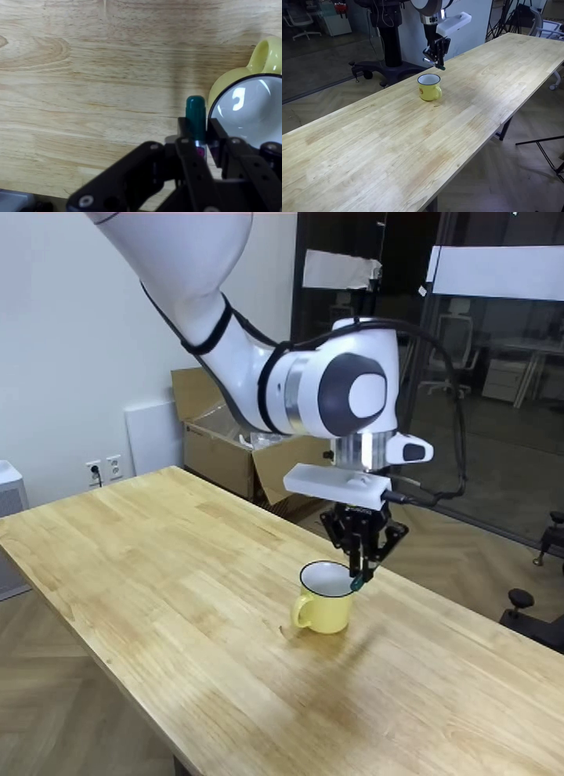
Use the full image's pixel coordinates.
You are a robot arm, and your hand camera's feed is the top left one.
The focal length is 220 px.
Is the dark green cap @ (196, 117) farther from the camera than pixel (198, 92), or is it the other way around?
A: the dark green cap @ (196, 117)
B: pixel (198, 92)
B
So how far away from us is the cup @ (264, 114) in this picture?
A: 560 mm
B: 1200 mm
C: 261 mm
C
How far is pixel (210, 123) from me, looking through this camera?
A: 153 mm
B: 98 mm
A
